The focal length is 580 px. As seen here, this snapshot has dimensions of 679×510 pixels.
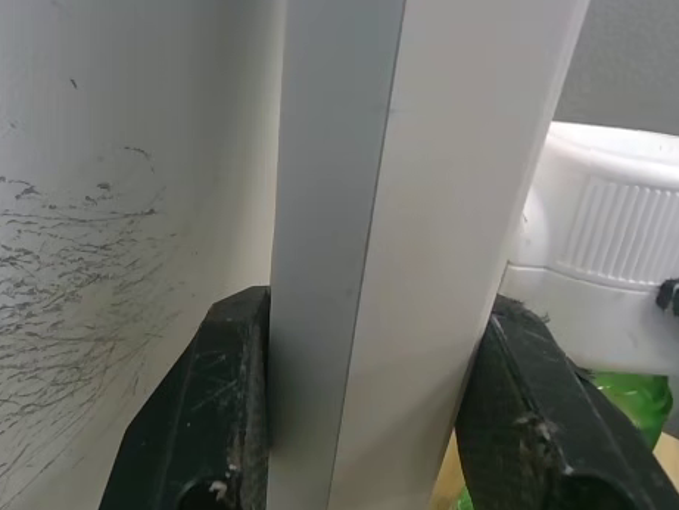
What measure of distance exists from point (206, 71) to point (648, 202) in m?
0.088

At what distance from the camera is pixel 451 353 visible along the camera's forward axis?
0.074m

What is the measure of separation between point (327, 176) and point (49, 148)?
5.7 centimetres

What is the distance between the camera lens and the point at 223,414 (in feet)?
0.205

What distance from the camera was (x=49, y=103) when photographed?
91mm

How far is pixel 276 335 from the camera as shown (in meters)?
0.076

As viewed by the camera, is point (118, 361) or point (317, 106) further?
point (118, 361)

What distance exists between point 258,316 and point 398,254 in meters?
0.024

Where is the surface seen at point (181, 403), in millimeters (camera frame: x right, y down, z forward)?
(-18, 17, 64)

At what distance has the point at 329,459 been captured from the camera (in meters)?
0.081

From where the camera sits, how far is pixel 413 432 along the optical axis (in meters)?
0.081

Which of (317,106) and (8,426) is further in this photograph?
(8,426)

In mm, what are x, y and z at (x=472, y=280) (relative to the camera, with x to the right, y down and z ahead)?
(15, 3, 69)

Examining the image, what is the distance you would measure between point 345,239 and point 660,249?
58mm

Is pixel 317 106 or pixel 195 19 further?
pixel 195 19

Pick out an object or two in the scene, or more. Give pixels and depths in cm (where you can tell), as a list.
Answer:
- heater (638, 264): 9.5 cm
- strip (411, 196): 6.3 cm
- green bottle (626, 403)

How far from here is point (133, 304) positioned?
0.137 meters

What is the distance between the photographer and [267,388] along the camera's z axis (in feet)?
0.265
